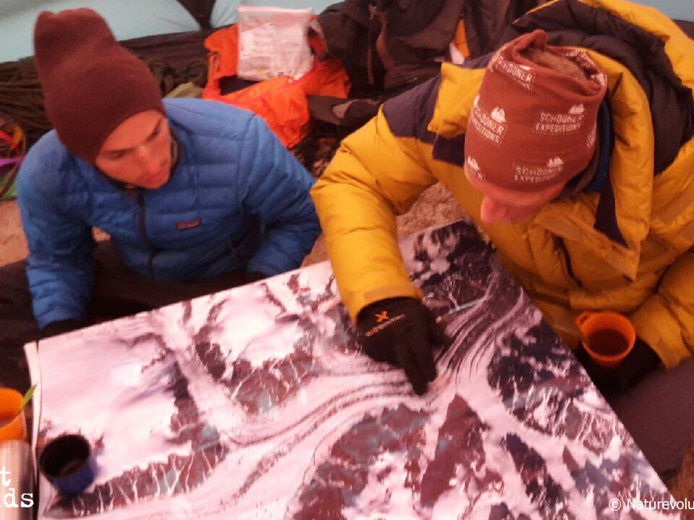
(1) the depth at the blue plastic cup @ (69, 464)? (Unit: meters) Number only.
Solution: 1.327
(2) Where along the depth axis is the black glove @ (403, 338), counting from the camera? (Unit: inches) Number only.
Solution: 54.9
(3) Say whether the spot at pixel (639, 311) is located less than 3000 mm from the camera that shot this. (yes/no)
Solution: Yes.
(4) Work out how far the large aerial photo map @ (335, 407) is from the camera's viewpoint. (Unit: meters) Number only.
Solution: 1.391
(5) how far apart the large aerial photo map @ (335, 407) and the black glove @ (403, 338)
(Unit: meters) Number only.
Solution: 0.156
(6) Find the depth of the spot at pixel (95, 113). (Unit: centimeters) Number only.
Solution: 147.3
